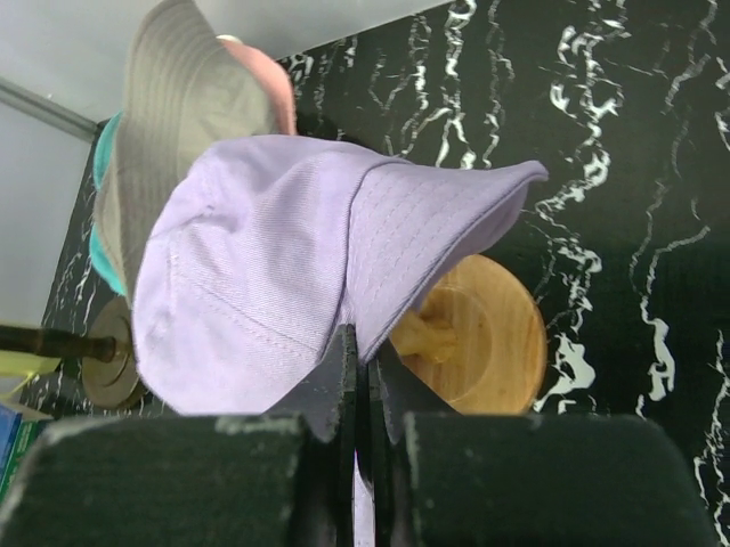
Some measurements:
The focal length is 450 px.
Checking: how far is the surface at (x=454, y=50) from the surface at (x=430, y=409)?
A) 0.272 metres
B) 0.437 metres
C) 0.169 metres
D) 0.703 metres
B)
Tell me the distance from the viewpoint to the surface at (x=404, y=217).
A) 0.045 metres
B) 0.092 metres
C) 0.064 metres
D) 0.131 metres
D)
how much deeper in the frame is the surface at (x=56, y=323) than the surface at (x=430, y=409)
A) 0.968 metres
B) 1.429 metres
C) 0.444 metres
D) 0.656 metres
D)
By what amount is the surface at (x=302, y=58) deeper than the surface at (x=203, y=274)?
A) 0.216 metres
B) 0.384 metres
B)
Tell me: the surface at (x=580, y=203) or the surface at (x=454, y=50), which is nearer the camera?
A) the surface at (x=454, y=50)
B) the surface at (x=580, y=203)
B)
